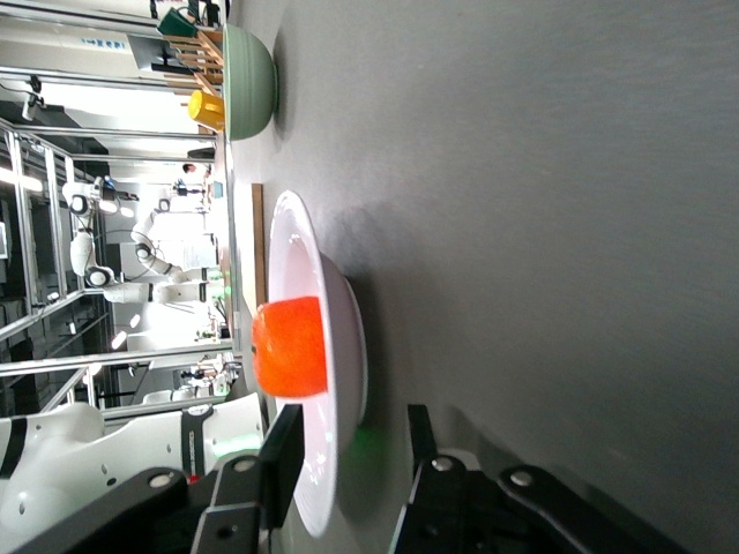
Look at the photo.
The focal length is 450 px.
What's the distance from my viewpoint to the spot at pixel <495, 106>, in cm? Its depth is about 13.8 centimetres.
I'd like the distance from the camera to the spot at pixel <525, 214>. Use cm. About 12.8 centimetres.
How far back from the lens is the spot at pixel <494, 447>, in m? 0.147 metres.
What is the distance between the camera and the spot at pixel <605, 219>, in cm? 10.2 centimetres, roughly.
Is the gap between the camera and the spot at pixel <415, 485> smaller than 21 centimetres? yes
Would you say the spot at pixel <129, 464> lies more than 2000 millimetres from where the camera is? no
